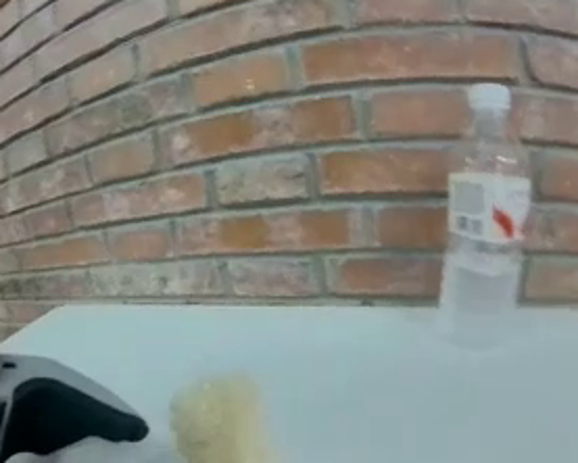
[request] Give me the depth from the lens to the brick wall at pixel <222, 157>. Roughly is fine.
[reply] 37 cm
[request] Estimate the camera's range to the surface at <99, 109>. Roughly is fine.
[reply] 38 cm
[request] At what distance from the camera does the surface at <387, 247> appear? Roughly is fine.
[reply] 37 cm
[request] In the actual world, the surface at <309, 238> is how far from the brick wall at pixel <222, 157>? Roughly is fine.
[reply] 14 cm
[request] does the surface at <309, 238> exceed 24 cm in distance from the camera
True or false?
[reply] true
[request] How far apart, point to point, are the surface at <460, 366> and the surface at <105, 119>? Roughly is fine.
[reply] 49 cm
